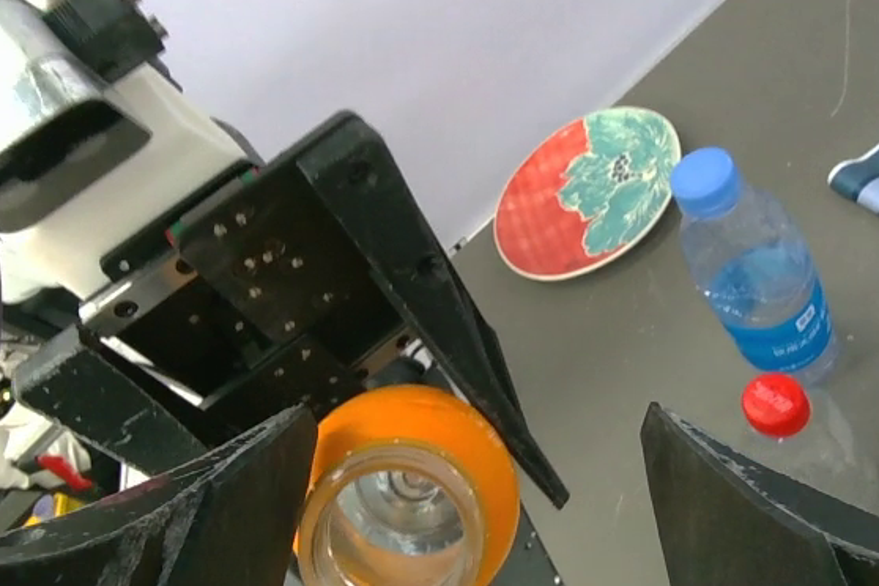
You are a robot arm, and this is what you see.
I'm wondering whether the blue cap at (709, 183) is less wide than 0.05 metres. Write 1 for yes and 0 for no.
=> 1
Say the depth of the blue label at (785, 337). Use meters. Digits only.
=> 0.381
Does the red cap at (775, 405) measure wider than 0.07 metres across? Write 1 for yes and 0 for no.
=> 0
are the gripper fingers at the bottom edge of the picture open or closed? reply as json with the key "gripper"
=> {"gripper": "open"}
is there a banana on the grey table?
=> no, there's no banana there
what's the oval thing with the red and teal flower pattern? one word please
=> plate
